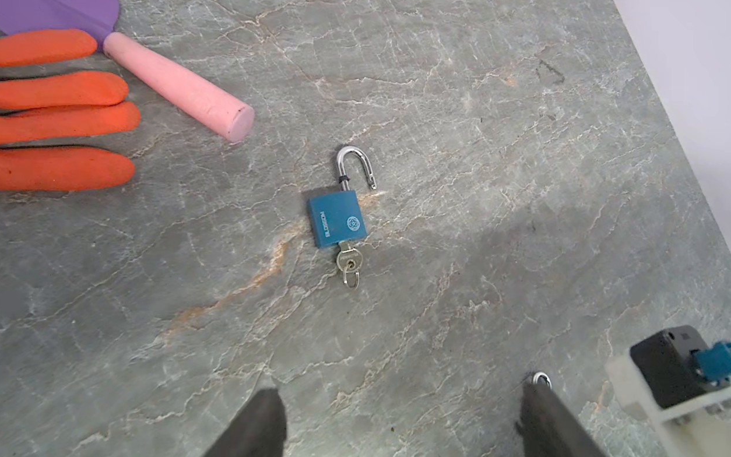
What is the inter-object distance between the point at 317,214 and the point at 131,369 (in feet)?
0.44

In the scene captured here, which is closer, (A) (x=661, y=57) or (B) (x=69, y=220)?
(B) (x=69, y=220)

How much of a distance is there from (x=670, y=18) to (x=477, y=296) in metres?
0.55

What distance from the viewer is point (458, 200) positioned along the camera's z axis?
13.82 inches

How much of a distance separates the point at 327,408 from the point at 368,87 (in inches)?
9.48

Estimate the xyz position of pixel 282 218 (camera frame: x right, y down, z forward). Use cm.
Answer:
(-5.8, -0.8, 28.8)

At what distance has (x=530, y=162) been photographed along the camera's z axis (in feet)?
1.31

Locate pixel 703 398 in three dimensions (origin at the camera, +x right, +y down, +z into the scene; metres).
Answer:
(0.161, 0.075, 0.183)

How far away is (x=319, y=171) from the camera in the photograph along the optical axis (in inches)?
12.09

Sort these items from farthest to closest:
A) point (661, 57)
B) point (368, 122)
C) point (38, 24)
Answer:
1. point (661, 57)
2. point (368, 122)
3. point (38, 24)

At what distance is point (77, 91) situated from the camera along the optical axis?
0.24 metres

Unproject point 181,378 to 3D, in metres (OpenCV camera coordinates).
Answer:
(-0.105, 0.079, 0.244)

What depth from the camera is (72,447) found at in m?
0.22

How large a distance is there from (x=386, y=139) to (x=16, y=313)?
256mm

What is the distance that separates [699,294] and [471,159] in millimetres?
343

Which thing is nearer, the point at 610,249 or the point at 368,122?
the point at 368,122

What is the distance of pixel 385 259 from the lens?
1.015 feet

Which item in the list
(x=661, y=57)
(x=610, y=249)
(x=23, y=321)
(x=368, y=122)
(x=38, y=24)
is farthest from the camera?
(x=661, y=57)

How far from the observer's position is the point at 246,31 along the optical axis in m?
0.31

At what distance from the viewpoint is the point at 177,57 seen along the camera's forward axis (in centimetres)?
28.7

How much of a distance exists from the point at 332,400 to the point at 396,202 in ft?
0.47

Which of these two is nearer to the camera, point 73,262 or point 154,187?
point 73,262

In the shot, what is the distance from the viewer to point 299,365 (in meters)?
0.27
